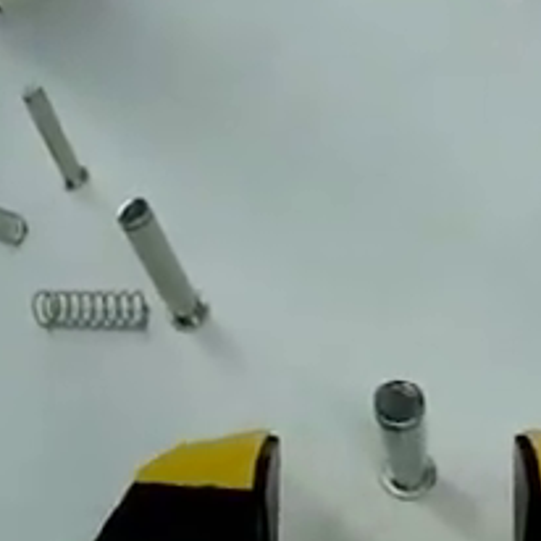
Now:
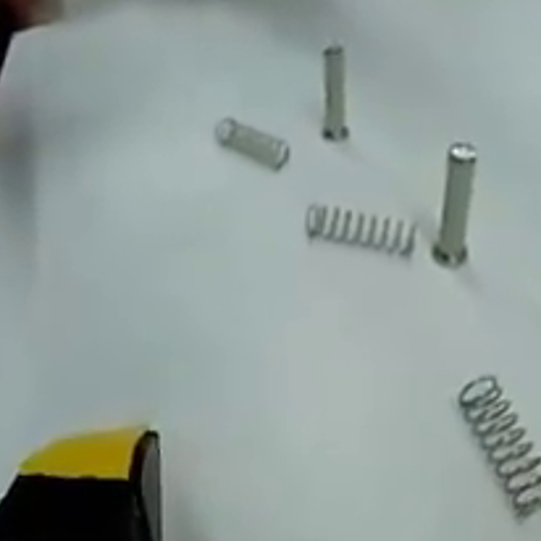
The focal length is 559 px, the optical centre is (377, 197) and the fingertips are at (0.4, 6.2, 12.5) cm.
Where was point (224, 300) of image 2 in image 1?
out of view
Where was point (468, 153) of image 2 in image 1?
[141, 213]
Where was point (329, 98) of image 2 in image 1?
[51, 146]
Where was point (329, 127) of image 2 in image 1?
[68, 175]
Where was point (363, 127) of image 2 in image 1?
[108, 159]
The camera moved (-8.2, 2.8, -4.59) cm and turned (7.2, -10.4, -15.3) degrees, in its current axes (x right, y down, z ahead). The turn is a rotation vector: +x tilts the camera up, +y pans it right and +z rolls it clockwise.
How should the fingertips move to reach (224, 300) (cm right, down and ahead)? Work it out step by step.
Match in image 1: out of view, so can't triangulate
Depth ≈ 22.9 cm
Right of the camera ≈ -6.5 cm
Down from the camera ≈ 4.4 cm
Offset = (right, down, depth) - fingertips = (-6.5, 4.4, 22.9) - (0.4, 6.2, 12.5) = (-6.9, -1.8, 10.4) cm
Between the fingers? no
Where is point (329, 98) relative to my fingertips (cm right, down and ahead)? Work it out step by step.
Match in image 1: (51, 146)
Lens distortion: too large to triangulate
Depth ≈ 32.2 cm
Right of the camera = (x - centre x) * depth / focal length = (329 - 377) * 32.2 / 559 = -2.8 cm
Down from the camera = (y - centre y) * depth / focal length = (98 - 197) * 32.2 / 559 = -5.7 cm
Offset = (right, down, depth) - fingertips = (-2.8, -5.7, 32.2) - (0.4, 6.2, 12.5) = (-3.2, -11.9, 19.7) cm
Between the fingers? no
